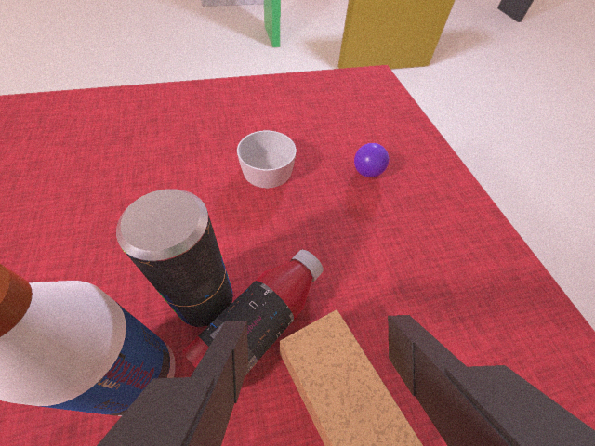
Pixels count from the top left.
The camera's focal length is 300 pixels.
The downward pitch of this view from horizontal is 55 deg.
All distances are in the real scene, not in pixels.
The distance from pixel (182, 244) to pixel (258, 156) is 25.2 cm.
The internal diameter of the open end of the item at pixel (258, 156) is 6.8 cm.
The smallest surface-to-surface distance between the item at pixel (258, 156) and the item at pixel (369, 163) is 7.5 cm.
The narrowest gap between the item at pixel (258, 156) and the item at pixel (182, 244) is 12.2 cm.
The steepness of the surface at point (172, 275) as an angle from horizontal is 90 deg.
